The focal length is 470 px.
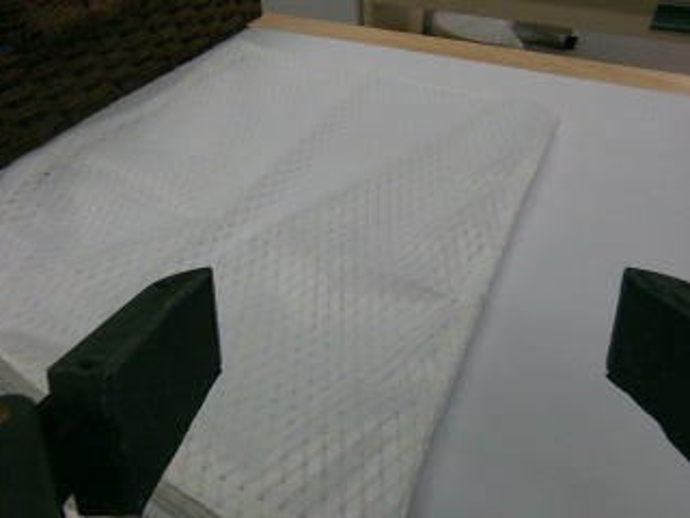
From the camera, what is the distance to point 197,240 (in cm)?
24.0

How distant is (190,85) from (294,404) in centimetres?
28.8

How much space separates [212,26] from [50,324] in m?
0.304

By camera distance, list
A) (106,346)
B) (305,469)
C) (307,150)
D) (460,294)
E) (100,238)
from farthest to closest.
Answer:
(307,150) → (100,238) → (460,294) → (305,469) → (106,346)

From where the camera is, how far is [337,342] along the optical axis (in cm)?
19.2

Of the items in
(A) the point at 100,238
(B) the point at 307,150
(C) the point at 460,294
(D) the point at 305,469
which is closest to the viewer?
(D) the point at 305,469

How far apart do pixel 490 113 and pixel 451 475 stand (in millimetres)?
248

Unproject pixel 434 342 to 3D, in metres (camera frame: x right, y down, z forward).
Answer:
(0.036, 0.034, 0.189)

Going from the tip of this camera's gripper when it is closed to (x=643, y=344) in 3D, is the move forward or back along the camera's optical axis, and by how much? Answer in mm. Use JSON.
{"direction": "back", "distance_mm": 27}

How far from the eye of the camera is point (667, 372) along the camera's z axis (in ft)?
0.260

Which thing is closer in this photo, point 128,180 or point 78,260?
point 78,260

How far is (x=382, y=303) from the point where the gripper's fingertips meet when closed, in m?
0.094

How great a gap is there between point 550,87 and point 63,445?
0.376 metres

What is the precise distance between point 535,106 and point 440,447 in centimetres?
25.5

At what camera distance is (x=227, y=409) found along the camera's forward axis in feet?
0.571

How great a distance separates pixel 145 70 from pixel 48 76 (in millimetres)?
76

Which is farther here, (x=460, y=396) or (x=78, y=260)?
(x=78, y=260)

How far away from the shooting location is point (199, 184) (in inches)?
10.87

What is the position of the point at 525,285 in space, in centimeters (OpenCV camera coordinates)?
(8.3, 1.2, 21.0)

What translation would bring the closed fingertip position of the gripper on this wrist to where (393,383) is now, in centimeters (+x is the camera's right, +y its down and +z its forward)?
(0.3, 4.0, 6.5)

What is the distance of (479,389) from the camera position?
0.175 metres

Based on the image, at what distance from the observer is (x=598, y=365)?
0.587 feet

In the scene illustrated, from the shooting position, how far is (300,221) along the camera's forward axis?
0.247 meters

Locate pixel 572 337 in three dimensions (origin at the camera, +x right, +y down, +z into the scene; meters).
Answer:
(0.094, 0.033, 0.189)

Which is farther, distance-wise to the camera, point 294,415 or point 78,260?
point 78,260

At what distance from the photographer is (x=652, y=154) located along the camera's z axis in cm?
28.0

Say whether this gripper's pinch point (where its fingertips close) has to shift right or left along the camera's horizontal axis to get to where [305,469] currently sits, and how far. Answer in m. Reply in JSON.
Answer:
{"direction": "left", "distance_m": 0.028}
